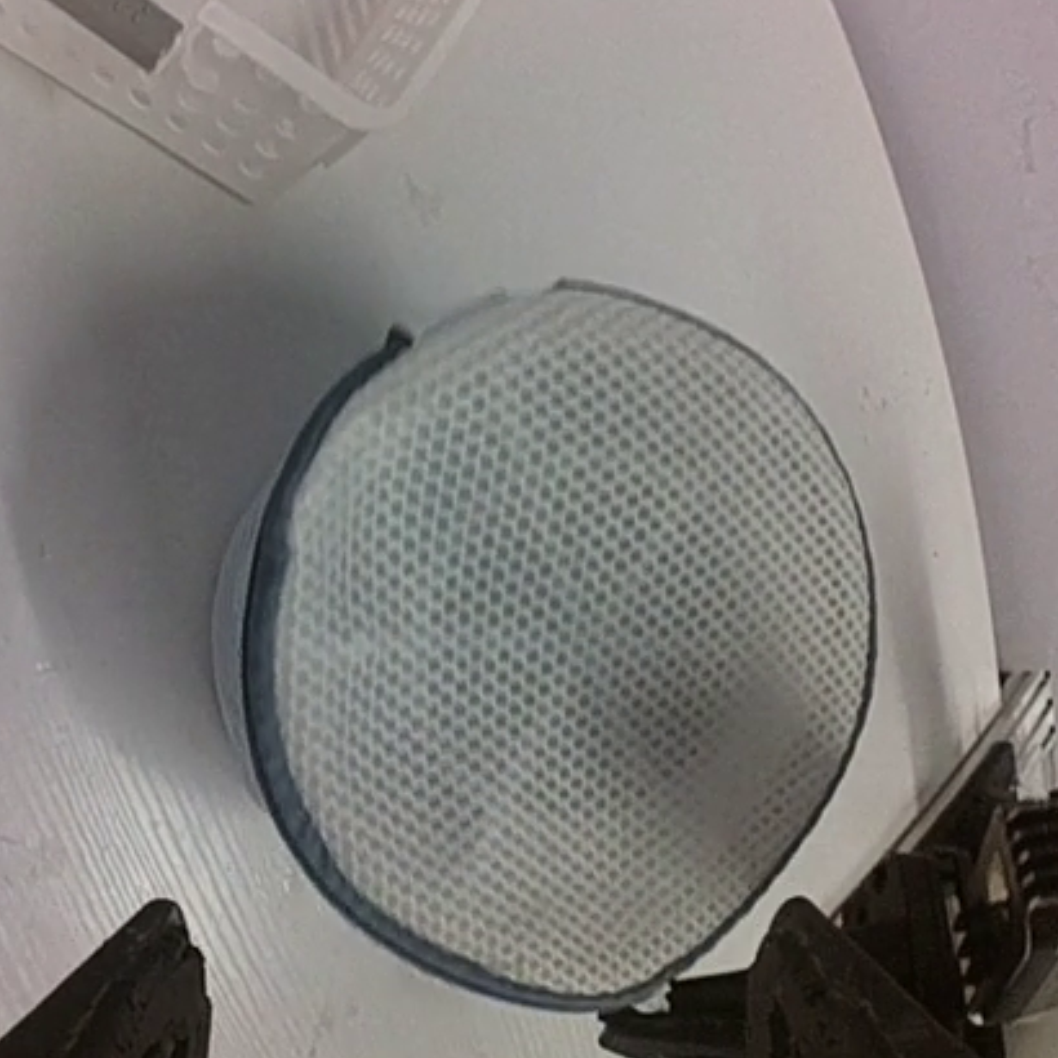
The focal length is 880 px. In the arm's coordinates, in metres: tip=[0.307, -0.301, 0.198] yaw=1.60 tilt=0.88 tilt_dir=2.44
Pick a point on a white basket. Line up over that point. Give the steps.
White basket: pixel (365, 11)
Where the gripper would land: (86, 759)
Gap right in the image ≈ 0.079 m
Gap up in the image ≈ 0.292 m
Image right, in the arm's axes = (cos(yaw), sin(yaw)) = (cos(1.60), sin(1.60)) = (-0.029, 1.000)
Image up, in the arm's axes = (-sin(yaw), cos(yaw)) = (-1.000, -0.029)
Move = gap right * image right + gap up * image up = 0.079 * (-0.029, 1.000) + 0.292 * (-1.000, -0.029) = (-0.294, 0.071) m
Goal = tip + move = (0.307, -0.301) + (-0.294, 0.071) = (0.013, -0.230) m
Distance to move = sqrt((-0.294)^2 + 0.071^2) = 0.302 m
Lined up already (within 0.02 m)? 0.302 >= 0.02, so no
